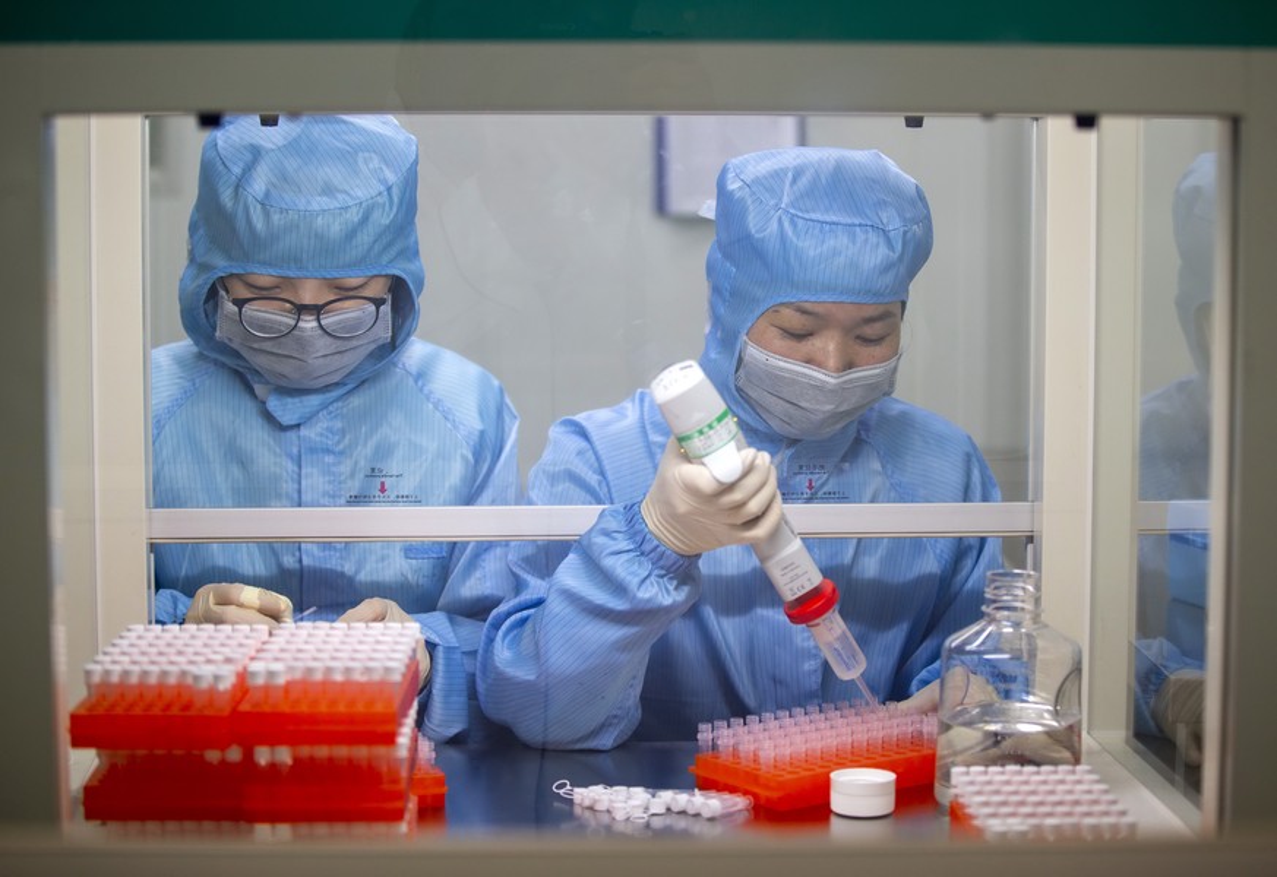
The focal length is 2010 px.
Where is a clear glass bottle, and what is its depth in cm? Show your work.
Pixel: (1008, 684)
Opposite edges: (947, 801), (1026, 570)
Span in pixels = √((1026 - 947)² + (801 - 570)²) = 244 px
Real span ≈ 18.4 cm
Distance = focal length × real span / span in pixels = 2010 × 18.4 / 244 = 151.6 cm
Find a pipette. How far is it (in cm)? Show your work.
Pixel: (783, 544)
Opposite edges: (669, 369), (874, 705)
Span in pixels = √((874 - 669)² + (705 - 369)²) = 394 px
Real span ≈ 29.0 cm
Distance = focal length × real span / span in pixels = 2010 × 29.0 / 394 = 147.9 cm
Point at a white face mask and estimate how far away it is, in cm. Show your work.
Pixel: (302, 348)
Opposite edges: (218, 339), (386, 342)
Span in pixels = √((386 - 218)² + (342 - 339)²) = 168 px
Real span ≈ 13.9 cm
Distance = focal length × real span / span in pixels = 2010 × 13.9 / 168 = 166.3 cm
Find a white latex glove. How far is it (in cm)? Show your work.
Pixel: (711, 503)
Opposite edges: (641, 507), (780, 499)
Span in pixels = √((780 - 641)² + (507 - 499)²) = 139 px
Real span ≈ 10.4 cm
Distance = focal length × real span / span in pixels = 2010 × 10.4 / 139 = 150.4 cm
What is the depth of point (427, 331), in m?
1.70
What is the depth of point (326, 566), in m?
1.69
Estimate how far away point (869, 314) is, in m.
1.66
